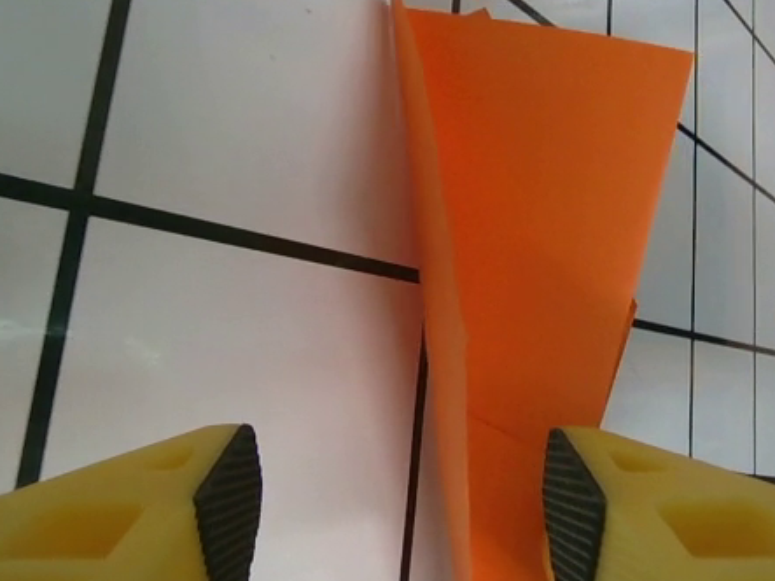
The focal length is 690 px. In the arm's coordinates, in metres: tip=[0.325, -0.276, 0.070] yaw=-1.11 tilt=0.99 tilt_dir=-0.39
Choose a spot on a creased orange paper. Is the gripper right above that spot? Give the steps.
Creased orange paper: at (541, 126)
Where the gripper would land: (161, 406)
Gap right in the image: about 0.071 m
Gap up in the image: about 0.061 m
Image right, in the arm's axes = (cos(yaw), sin(yaw)) = (cos(-1.11), sin(-1.11)) = (0.445, -0.896)
Image up, in the arm's axes = (-sin(yaw), cos(yaw)) = (0.896, 0.445)
Move = gap right * image right + gap up * image up = 0.071 * (0.445, -0.896) + 0.061 * (0.896, 0.445) = (0.086, -0.036) m
Target = tip + move = (0.325, -0.276) + (0.086, -0.036) = (0.411, -0.312) m
Distance to move = sqrt(0.086^2 + (-0.036)^2) = 0.093 m
Lined up (within 0.02 m)? 0.093 >= 0.02, so no
